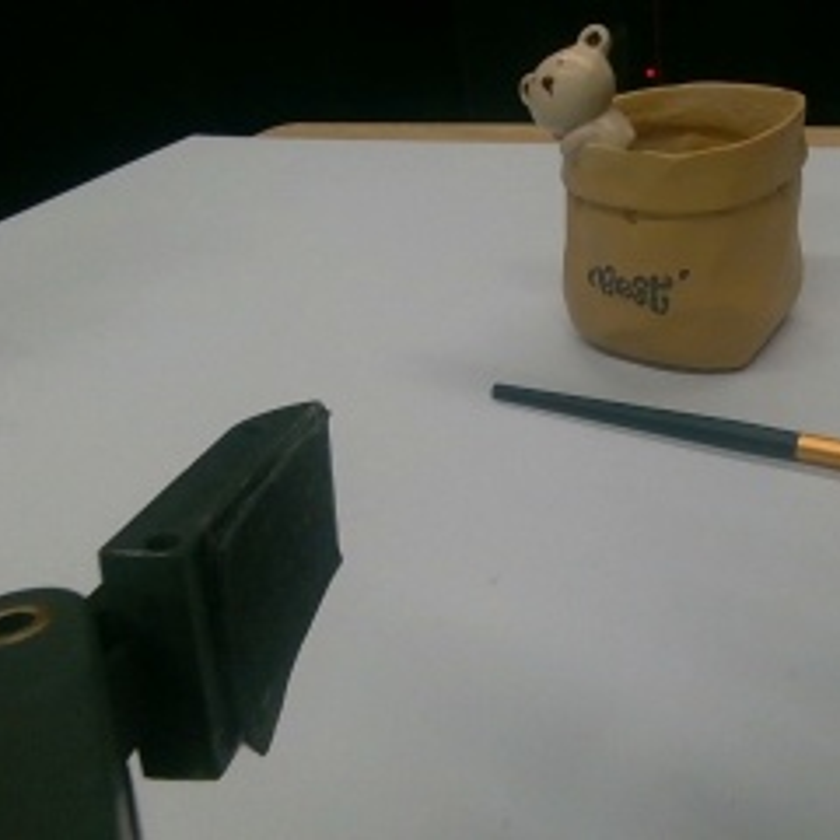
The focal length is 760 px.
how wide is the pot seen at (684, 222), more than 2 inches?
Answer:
yes
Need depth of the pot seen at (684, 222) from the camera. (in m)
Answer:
approx. 0.226 meters
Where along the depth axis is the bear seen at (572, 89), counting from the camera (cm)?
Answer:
approx. 22.6 centimeters
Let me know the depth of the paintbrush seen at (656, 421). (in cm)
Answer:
approx. 23.6 centimeters
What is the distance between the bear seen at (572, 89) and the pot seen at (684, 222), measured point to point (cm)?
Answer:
approx. 5.2 centimeters
